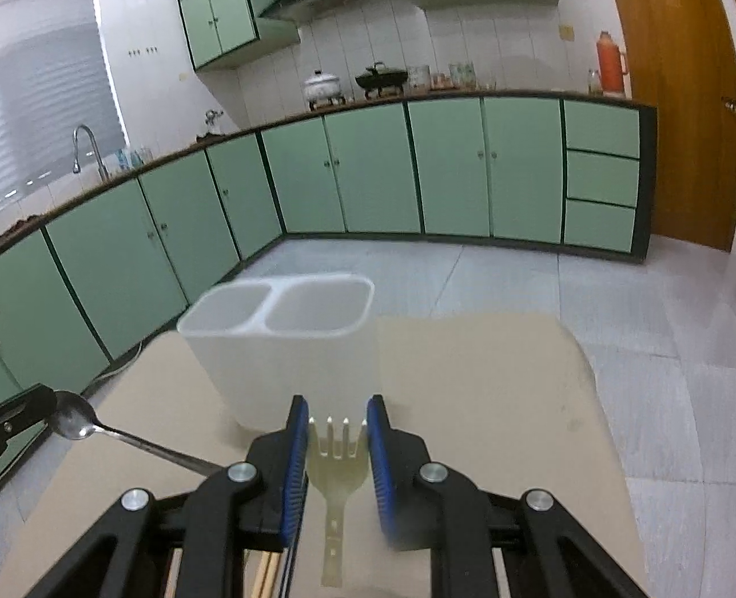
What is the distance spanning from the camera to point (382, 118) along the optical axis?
156.0 cm

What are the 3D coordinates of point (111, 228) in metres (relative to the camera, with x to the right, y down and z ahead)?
(-1.058, -0.318, 1.155)

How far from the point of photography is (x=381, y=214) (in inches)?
73.74

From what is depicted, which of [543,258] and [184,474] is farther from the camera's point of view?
[543,258]

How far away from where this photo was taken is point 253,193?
1.925 m

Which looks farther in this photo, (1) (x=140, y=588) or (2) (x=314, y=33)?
(2) (x=314, y=33)

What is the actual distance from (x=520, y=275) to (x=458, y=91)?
860mm

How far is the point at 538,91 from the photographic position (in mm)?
1176

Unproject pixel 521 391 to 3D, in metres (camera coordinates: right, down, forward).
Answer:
(0.143, 0.082, 0.293)

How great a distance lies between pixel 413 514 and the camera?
68mm

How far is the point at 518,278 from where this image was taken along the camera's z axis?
1404 mm

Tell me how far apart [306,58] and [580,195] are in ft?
6.289

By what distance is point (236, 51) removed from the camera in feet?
5.694

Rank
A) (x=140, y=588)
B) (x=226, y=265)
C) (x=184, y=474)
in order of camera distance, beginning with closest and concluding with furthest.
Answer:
(x=140, y=588) < (x=184, y=474) < (x=226, y=265)

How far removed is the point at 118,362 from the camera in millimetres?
1248

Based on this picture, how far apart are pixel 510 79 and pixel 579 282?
47.13 inches

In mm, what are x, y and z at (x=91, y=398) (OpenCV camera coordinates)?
(-1169, 409, 1104)

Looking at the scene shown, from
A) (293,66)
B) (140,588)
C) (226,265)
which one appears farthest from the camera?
(293,66)

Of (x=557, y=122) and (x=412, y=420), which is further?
(x=557, y=122)

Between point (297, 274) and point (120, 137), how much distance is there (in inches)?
54.97

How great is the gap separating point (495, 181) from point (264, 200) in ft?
4.344

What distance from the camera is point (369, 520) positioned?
0.213 meters

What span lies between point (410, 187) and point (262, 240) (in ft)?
3.068
